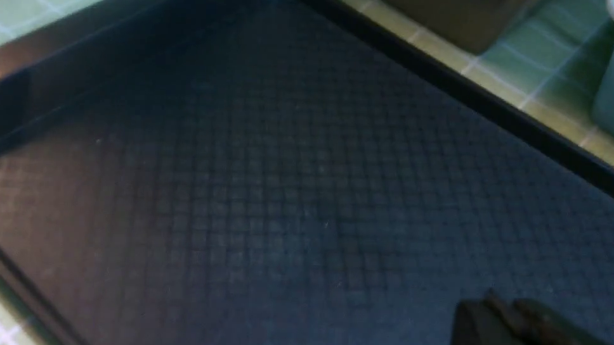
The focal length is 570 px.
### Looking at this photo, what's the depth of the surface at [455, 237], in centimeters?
About 33.9 cm.

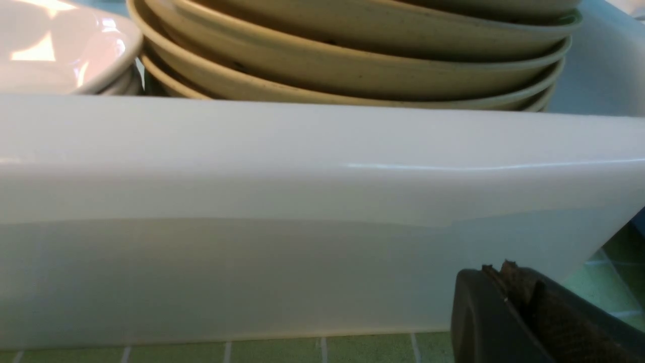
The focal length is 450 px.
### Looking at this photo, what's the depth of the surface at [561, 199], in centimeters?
About 15.7 cm.

